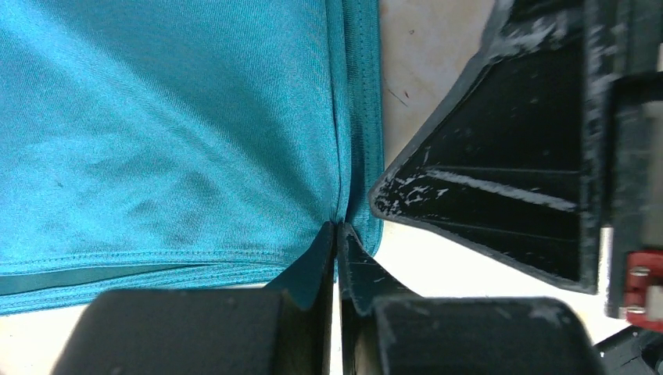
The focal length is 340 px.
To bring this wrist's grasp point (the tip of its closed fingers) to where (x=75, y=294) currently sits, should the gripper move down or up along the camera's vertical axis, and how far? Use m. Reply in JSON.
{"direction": "down", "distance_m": 0.035}

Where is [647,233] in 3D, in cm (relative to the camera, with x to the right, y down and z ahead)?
(5.8, 0.9, 6.3)

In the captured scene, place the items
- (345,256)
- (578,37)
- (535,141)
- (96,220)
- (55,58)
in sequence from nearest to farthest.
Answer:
(578,37)
(535,141)
(345,256)
(55,58)
(96,220)

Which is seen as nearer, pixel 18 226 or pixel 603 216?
pixel 603 216

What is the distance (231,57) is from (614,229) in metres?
0.134

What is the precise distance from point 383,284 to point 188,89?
113 millimetres

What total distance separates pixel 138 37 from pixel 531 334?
0.157 metres

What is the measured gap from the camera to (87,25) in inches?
5.08

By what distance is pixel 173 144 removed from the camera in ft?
0.479

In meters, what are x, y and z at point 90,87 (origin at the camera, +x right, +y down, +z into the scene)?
(-0.102, -0.041, 0.138)

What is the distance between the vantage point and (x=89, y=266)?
16.5 cm

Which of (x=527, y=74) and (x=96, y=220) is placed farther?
(x=96, y=220)

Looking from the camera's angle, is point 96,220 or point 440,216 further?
point 96,220

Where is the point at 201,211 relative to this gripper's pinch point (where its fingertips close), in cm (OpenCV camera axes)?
(-6.3, -0.8, 0.8)

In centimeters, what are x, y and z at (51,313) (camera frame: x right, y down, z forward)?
(-15.3, 6.8, 18.0)

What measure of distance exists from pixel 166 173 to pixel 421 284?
13.5 cm

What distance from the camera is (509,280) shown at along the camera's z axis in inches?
6.89

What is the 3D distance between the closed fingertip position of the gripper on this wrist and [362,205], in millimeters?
17

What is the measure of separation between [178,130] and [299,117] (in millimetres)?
52

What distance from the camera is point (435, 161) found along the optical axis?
10.9 centimetres

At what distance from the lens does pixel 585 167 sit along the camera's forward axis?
70mm

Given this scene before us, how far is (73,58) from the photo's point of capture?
133 mm

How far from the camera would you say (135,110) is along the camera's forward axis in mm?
140

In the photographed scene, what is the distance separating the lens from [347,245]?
0.116 metres

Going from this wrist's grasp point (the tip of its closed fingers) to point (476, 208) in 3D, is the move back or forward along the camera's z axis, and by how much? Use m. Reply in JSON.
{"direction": "back", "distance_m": 0.043}

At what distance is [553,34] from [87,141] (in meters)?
0.173

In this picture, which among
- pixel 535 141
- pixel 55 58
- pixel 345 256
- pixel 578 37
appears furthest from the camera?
pixel 55 58
